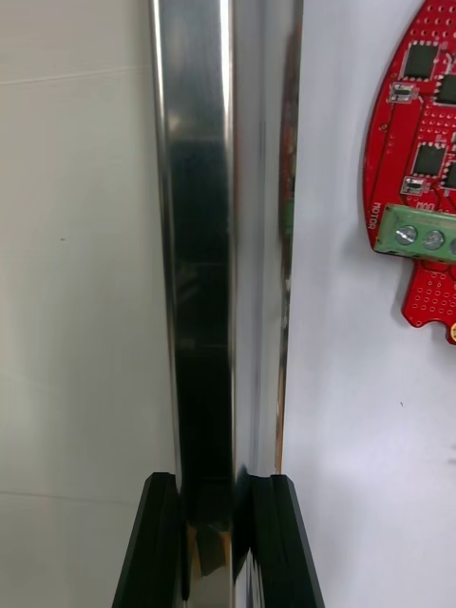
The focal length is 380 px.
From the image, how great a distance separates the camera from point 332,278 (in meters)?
0.097

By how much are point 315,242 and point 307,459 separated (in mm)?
67

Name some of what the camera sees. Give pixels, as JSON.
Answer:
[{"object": "board", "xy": [423, 190]}]

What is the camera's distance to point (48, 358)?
11.4 centimetres

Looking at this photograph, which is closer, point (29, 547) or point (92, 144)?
point (92, 144)

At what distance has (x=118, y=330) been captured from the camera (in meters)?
0.108

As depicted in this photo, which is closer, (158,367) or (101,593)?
(158,367)

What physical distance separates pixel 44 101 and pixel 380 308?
99mm

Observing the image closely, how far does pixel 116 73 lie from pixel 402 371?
4.15 inches

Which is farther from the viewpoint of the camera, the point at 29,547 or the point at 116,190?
the point at 29,547

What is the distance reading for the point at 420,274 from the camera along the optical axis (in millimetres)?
93

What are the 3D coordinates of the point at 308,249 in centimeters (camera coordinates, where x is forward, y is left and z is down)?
(9.6, -2.3, -1.4)

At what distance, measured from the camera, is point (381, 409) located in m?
0.108

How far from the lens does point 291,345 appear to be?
0.104m

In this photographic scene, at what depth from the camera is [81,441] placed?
12.4 centimetres

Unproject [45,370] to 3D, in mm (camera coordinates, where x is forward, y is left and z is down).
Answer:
(116, 54, 21)

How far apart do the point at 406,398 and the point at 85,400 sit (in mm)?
96

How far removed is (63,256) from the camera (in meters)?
0.103
